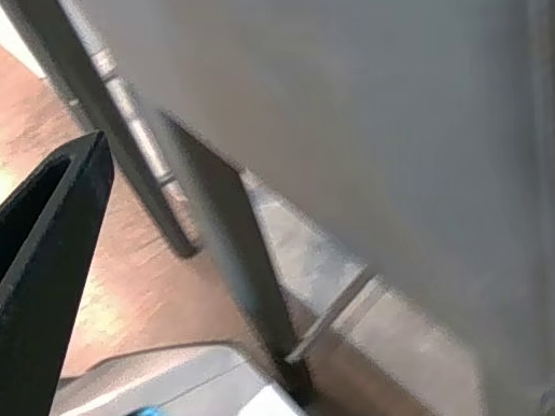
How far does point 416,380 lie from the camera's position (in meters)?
0.83

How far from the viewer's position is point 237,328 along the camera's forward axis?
95.6 cm

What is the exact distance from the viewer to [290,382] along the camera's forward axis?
2.746 feet

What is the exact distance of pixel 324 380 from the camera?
871 mm

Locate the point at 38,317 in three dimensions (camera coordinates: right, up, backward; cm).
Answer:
(-3.1, -1.4, -9.3)

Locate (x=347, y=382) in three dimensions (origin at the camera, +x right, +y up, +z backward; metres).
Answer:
(0.088, -0.214, -0.862)

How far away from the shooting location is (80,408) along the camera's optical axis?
26.75 inches

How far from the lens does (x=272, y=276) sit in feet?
2.29

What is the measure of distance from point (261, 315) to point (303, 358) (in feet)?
0.48

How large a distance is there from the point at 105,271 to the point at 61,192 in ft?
3.37

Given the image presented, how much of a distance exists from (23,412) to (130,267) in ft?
3.30

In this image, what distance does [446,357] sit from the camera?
844 millimetres

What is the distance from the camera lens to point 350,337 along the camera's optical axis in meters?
0.90

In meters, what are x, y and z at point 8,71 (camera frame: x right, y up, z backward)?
(-0.578, 0.295, -1.509)

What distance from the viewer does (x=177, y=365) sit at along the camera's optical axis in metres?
0.67
